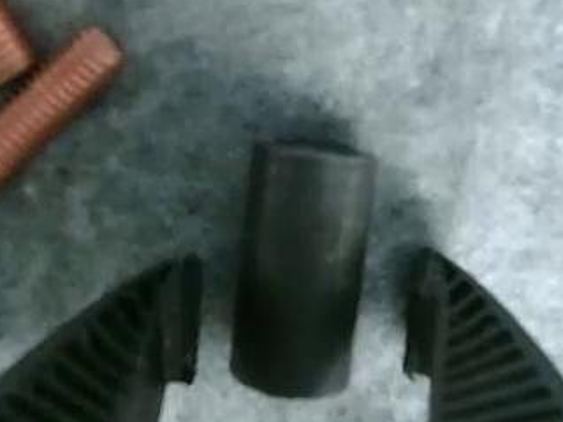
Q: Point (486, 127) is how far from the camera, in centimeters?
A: 11.8 cm
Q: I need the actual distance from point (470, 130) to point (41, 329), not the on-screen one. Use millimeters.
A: 72 mm
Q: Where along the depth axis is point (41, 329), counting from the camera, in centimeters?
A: 12.4 cm
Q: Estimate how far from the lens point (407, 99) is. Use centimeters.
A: 11.7 cm
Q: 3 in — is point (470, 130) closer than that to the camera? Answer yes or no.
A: No
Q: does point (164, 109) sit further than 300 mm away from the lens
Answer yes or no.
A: No
